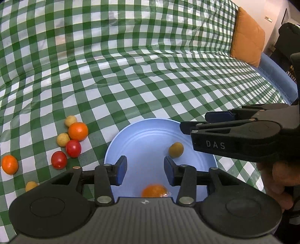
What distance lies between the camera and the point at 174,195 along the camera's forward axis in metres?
0.21

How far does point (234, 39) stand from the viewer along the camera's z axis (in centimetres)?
71.5

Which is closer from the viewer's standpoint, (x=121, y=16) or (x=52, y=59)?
(x=52, y=59)

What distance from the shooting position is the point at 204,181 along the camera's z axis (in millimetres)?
88

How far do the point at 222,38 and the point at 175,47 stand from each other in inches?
16.41

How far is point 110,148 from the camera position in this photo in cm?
22.0

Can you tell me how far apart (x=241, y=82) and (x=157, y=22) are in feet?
1.61

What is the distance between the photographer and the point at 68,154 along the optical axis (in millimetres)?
225

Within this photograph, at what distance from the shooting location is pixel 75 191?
61 mm

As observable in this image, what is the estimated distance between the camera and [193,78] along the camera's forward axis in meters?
0.45

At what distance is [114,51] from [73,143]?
38.0 cm

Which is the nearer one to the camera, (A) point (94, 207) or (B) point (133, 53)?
(A) point (94, 207)

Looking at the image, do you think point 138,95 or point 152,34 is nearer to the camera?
point 138,95

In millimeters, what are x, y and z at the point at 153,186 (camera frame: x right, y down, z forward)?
(12, 98, 207)

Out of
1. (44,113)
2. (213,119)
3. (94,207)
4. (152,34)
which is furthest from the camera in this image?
(152,34)

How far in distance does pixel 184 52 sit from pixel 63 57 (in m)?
0.51

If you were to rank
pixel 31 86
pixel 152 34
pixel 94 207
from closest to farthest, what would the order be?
pixel 94 207, pixel 31 86, pixel 152 34

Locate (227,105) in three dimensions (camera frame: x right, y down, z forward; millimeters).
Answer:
(262, -64, 395)

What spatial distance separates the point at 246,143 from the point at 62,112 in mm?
322

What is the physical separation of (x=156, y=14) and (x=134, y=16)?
0.10 m

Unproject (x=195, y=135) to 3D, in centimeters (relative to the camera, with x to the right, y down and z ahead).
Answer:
(4.7, 0.9, 12.7)

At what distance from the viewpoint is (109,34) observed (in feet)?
1.31

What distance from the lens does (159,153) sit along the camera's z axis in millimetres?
256
